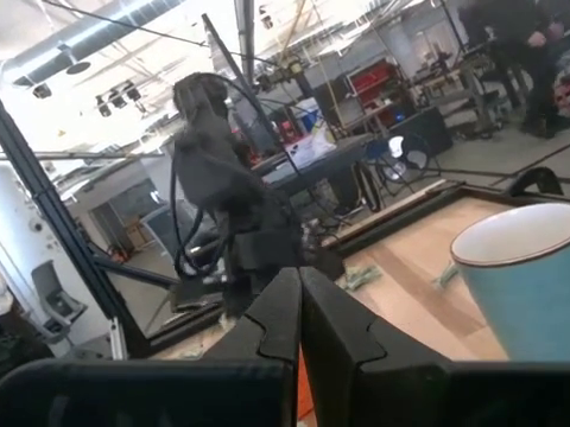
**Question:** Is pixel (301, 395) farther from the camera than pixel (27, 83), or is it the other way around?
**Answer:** Pixel (27, 83).

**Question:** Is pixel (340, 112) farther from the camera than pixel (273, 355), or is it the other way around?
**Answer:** Pixel (340, 112).

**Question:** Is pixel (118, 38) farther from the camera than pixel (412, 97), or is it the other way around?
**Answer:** Pixel (412, 97).

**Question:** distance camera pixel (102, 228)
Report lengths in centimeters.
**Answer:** 398 cm.

